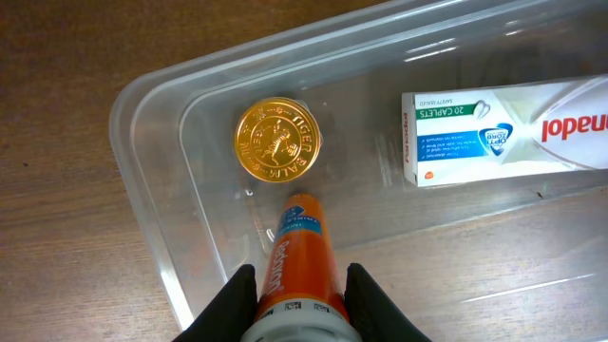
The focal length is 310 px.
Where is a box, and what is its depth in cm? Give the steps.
Location: (488, 133)
Edges: (502, 87), (510, 175)
Span in pixels = √((510 - 502)² + (175 - 87)²) = 88 px
Actual span ≈ 4.9 cm
Distance = focal length × actual span / span in pixels = 310 × 4.9 / 88 = 17.3 cm
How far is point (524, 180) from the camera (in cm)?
20.3
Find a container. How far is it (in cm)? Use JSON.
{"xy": [404, 47], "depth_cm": 18.8}
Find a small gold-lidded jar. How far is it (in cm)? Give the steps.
Location: (277, 137)
Edges: (238, 159), (315, 120)
Span in pixels = √((315 - 238)² + (159 - 120)²) = 86 px
Actual span ≈ 4.0 cm
Distance = focal length × actual span / span in pixels = 310 × 4.0 / 86 = 14.4 cm
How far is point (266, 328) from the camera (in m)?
0.068
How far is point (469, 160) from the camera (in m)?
0.171
